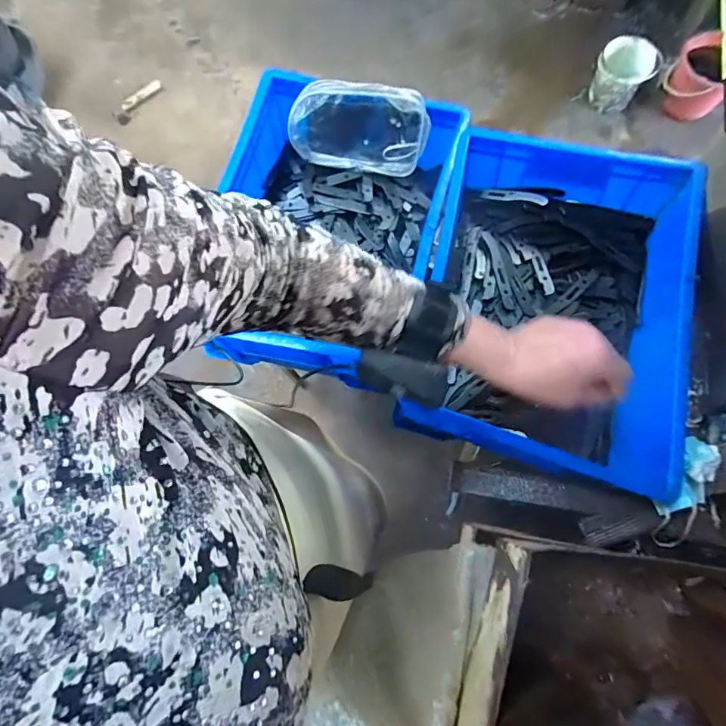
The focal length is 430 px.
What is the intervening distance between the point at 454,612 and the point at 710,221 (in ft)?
1.762

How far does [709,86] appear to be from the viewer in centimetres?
139.2

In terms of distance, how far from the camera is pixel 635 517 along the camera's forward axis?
1.565 ft

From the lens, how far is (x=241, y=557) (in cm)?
18.1

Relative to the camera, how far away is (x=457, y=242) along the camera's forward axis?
0.620 metres

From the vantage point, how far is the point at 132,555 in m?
0.143

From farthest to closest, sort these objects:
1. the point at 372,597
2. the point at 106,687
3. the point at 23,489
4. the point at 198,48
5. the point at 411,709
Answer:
the point at 198,48, the point at 372,597, the point at 411,709, the point at 106,687, the point at 23,489

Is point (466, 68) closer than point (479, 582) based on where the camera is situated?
No

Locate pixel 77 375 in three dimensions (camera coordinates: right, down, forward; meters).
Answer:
(-0.088, 0.004, 0.130)

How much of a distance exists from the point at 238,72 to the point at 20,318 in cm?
209.0

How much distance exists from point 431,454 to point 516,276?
692 mm

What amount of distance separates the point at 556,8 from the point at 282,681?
227.4cm

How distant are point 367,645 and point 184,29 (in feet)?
7.373

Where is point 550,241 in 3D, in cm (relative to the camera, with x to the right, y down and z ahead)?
(27.4, -17.7, 62.1)

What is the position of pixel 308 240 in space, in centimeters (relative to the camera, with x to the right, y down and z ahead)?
(-3.8, -8.6, 29.9)

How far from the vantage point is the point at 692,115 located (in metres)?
1.494

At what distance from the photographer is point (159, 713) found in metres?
0.144

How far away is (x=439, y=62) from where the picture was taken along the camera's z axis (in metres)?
1.834

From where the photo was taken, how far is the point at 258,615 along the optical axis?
173 mm

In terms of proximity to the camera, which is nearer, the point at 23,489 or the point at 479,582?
the point at 23,489

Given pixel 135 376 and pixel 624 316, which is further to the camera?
pixel 624 316

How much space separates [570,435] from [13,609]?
57.3cm

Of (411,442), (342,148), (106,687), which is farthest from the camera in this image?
(411,442)
